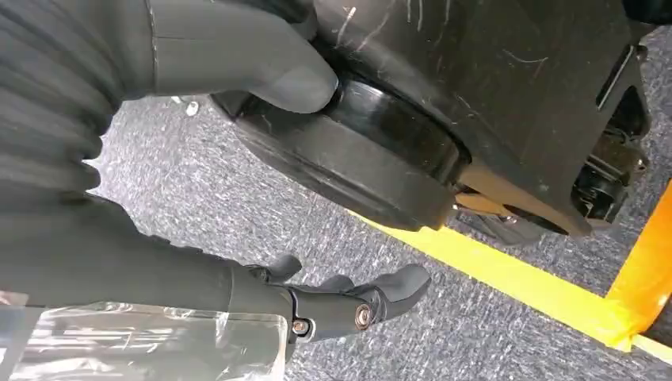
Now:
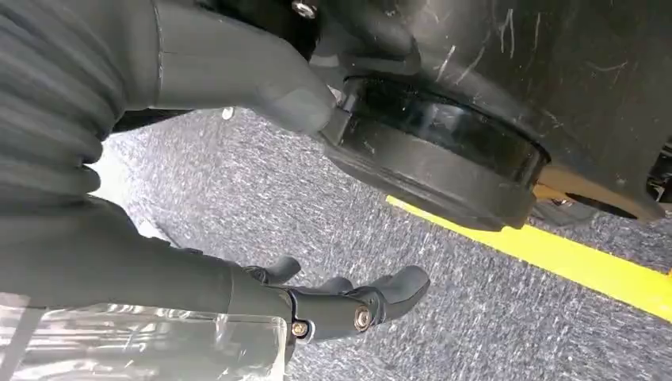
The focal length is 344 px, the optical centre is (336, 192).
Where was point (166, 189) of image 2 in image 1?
[121, 183]
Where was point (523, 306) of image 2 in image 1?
[470, 323]
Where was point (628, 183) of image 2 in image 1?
[552, 190]
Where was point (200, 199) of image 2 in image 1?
[156, 196]
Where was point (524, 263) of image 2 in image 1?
[473, 280]
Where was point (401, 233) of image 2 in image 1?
[356, 244]
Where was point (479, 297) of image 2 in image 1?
[429, 312]
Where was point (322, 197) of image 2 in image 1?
[280, 202]
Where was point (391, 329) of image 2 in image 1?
[339, 342]
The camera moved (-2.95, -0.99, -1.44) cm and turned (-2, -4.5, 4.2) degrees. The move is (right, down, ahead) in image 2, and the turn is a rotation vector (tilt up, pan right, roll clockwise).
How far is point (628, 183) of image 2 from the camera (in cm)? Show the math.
Match in image 1: (552, 190)
Lens distortion: small
With the camera's turn undone = (552, 190) rotated by (2, 4.5, -4.2) degrees = (591, 160)
Shift in x = 591 - 628 = -37 px
Pixels from centre = 591 - 336 = 255 px
Depth = (focal length * move right - pixels from centre * move ahead) / shift = (344 * (-2.95) - 255 * (-1.44)) / (-37) = (-1014.8 - (-367.2)) / (-37) = -647.6 / (-37) = 17.5 cm
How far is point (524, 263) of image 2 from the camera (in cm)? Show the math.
Match in image 1: (473, 280)
Lens distortion: small
With the camera's turn undone = (473, 280) rotated by (2, 4.5, -4.2) degrees = (510, 259)
Shift in x = 510 - 524 = -14 px
Pixels from centre = 510 - 336 = 174 px
Depth = (focal length * move right - pixels from centre * move ahead) / shift = (344 * (-2.95) - 174 * (-1.44)) / (-14) = (-1014.8 - (-250.56)) / (-14) = -764.24 / (-14) = 54.6 cm
